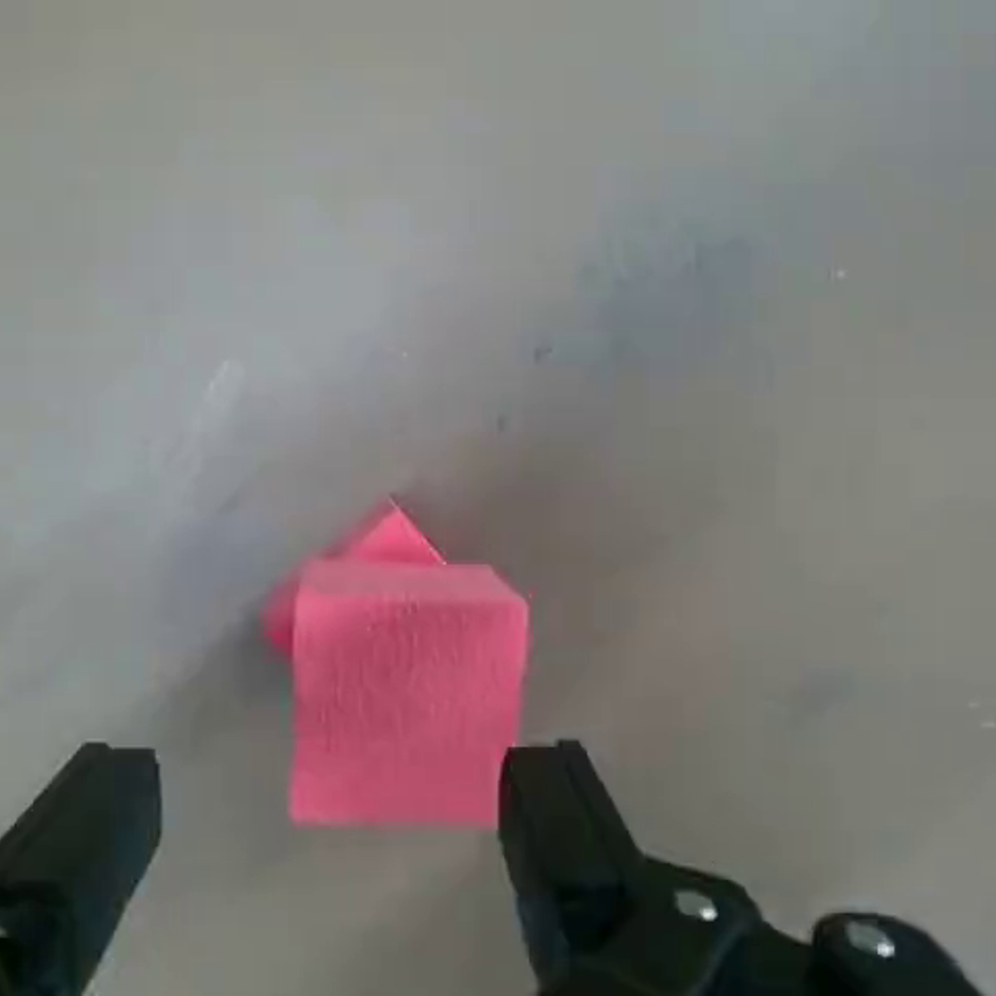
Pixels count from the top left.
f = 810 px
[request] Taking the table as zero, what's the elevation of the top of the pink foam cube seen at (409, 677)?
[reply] 12.2 centimetres.
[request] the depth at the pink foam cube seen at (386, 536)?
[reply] 27.2 centimetres.
